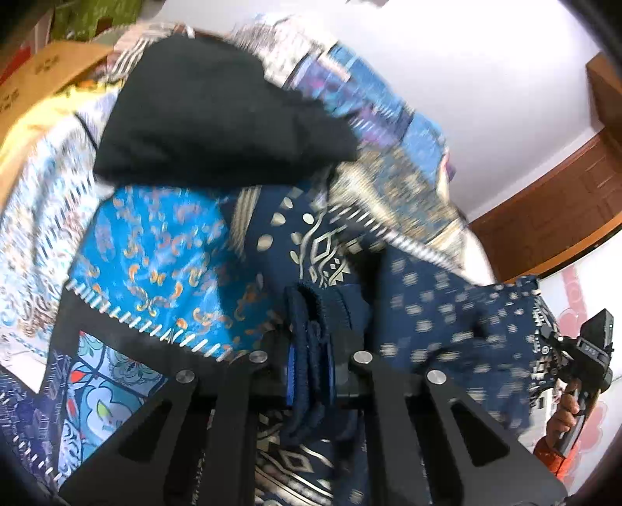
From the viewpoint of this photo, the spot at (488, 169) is 150.8 cm away.
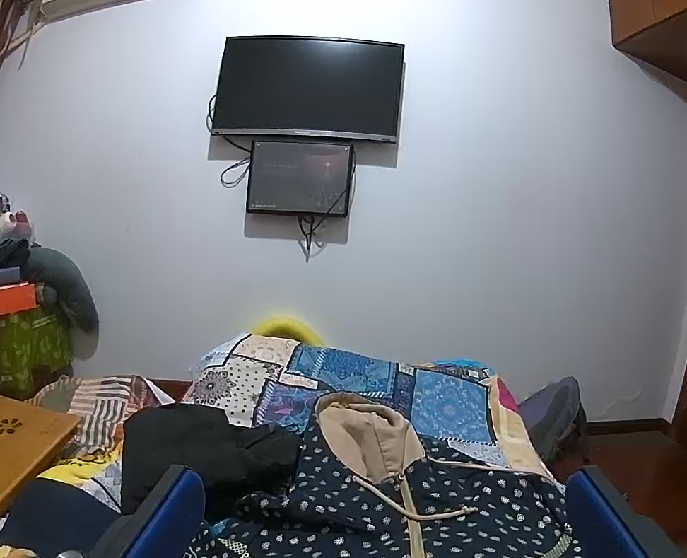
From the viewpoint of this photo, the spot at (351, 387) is 96.9 cm away.
